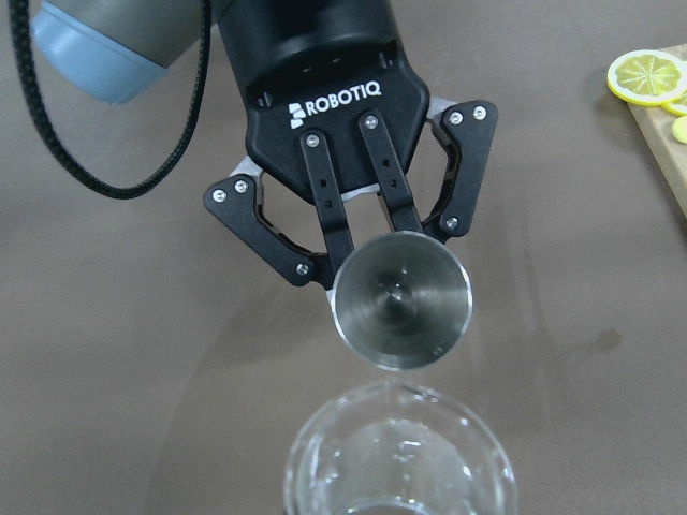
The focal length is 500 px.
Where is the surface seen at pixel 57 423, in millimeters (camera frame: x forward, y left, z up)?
(350, 203, -119)

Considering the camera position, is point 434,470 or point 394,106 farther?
point 434,470

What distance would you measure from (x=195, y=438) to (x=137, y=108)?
0.309 metres

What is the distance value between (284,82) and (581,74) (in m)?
0.346

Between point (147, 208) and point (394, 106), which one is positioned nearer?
point (394, 106)

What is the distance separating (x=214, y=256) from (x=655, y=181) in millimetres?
349

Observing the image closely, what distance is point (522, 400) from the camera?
326 mm

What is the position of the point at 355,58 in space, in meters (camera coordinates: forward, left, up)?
(0.189, -0.004, 0.075)

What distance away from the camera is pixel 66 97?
48.6 cm

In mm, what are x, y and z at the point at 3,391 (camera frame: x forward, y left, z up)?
(365, 252, -100)

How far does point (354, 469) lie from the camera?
301 millimetres

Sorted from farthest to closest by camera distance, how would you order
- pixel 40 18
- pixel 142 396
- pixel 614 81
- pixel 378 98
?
pixel 614 81 > pixel 142 396 > pixel 40 18 > pixel 378 98

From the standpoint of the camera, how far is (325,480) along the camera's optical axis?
30.1 cm

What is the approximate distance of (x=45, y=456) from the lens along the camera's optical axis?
34.1 centimetres

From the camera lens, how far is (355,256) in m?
0.161

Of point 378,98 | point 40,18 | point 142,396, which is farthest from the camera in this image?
point 142,396

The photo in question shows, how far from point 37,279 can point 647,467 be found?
1.507ft

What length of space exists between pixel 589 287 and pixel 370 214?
6.64 inches

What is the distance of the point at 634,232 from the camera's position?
36.7 centimetres

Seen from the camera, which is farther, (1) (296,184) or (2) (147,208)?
(2) (147,208)

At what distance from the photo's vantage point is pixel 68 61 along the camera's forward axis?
0.945 feet

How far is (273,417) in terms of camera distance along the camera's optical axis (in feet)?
1.106

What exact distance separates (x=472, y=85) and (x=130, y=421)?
38.7 cm
